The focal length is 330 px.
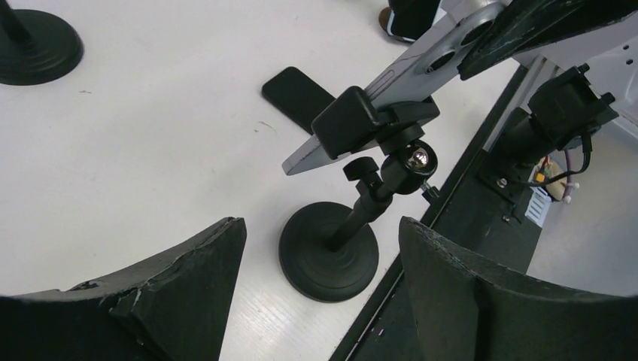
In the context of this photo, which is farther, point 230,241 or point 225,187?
point 225,187

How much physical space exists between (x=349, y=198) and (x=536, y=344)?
35.3 centimetres

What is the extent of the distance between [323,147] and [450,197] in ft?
1.077

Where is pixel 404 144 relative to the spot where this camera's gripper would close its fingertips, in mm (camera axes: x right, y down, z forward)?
(49, -43, 44)

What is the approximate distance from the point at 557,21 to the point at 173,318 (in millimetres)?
184

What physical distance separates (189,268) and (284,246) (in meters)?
0.263

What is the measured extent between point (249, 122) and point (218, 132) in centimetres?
4.2

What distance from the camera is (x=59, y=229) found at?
12.54 inches

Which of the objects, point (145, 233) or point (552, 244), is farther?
point (552, 244)

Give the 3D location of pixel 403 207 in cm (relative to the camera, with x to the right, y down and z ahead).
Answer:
(10.2, 2.7, 42.2)

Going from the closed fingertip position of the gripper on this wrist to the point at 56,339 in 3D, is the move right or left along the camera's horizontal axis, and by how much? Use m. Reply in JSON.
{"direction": "left", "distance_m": 0.041}

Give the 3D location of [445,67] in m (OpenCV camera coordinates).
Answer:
(0.058, -0.057, 0.156)

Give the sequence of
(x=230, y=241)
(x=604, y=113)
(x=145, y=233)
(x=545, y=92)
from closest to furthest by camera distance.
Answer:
(x=230, y=241), (x=145, y=233), (x=604, y=113), (x=545, y=92)

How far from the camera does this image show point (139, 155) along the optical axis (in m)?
0.371

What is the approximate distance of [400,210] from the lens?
42.0 centimetres

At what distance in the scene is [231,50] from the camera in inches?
18.74

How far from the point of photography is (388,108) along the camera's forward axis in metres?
0.167

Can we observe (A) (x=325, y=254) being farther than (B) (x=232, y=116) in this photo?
No

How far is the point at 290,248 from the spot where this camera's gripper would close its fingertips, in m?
0.210

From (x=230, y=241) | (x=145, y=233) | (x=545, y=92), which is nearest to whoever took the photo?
(x=230, y=241)

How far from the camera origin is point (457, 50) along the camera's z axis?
143 millimetres

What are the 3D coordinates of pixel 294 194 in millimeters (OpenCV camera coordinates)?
(-35, 9, 394)

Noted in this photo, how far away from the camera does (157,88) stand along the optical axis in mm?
416

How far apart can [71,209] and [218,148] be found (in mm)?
160

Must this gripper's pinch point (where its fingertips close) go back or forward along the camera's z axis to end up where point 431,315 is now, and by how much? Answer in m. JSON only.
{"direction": "back", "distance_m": 0.046}

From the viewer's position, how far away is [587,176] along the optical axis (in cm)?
54.5

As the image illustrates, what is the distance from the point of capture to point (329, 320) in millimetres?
342
